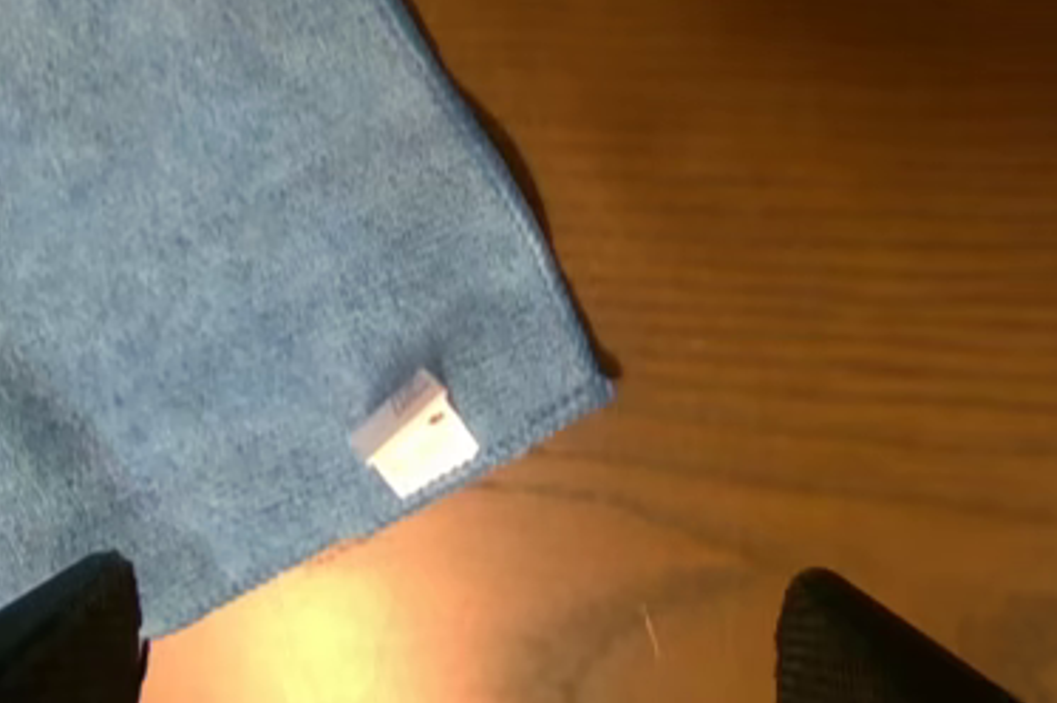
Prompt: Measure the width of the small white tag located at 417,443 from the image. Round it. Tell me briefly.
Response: The small white tag located at 417,443: about 1 inch.

